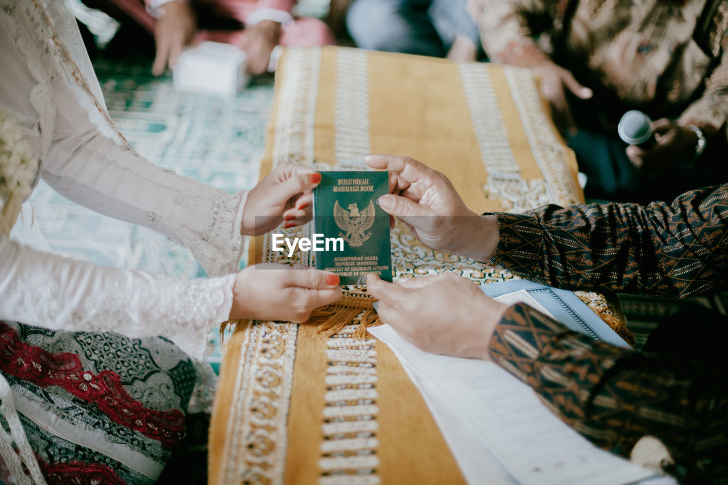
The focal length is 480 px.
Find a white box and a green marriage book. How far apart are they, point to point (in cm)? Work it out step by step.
White box: at (211, 70), depth ~ 111.6 cm
Green marriage book: at (352, 225), depth ~ 50.2 cm
Difference in the image plane ~ 51.6 cm
Depth difference = 111.6 - 50.2 = 61.4 cm
Straight-line distance = sqrt(difference in the image plane**2 + depth difference**2) = sqrt(51.6**2 + 61.4**2) = 80.2 cm
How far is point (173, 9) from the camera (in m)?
1.123
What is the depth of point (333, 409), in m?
0.446
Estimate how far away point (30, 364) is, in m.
0.462
